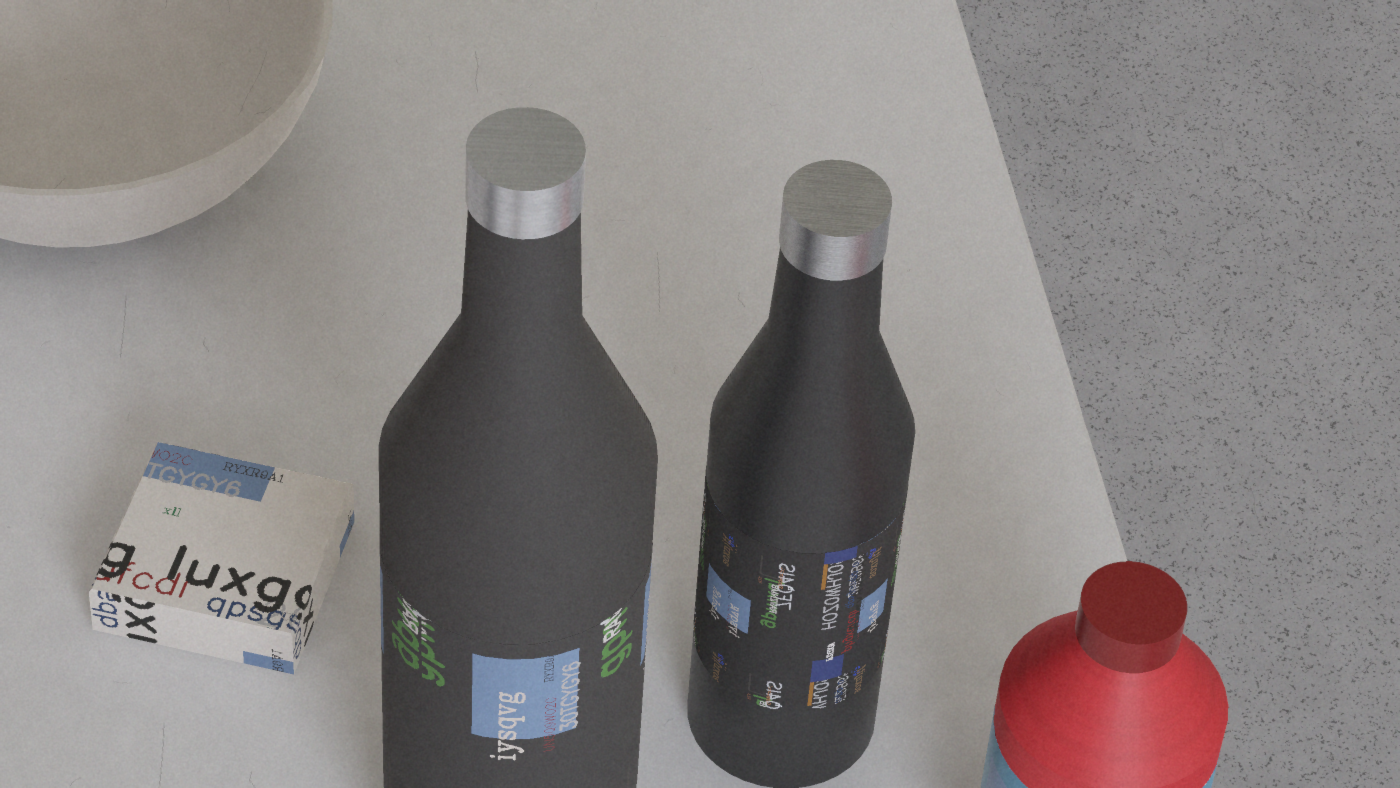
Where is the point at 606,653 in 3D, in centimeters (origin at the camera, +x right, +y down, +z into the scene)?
(-2.6, 7.2, 106.9)

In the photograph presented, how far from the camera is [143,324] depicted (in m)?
1.325

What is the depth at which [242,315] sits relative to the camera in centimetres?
133.1

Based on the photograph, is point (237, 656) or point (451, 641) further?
point (237, 656)

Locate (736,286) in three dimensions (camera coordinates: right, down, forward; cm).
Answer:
(1.3, -3.8, 135.2)

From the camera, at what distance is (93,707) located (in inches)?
47.81

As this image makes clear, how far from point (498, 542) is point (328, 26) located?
36.1cm

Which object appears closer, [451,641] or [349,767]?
[451,641]

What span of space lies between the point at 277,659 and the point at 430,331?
0.156m

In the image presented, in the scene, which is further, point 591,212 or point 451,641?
point 591,212

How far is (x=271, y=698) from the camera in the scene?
1220 millimetres

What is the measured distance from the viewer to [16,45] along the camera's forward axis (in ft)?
4.599

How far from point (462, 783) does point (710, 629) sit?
108 mm

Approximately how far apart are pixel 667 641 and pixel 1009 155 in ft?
5.068

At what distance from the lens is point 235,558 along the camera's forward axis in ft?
4.039

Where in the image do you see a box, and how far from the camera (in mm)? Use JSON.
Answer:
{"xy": [223, 557], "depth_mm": 1231}

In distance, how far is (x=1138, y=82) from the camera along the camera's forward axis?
9.216ft

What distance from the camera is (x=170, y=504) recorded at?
124.5cm
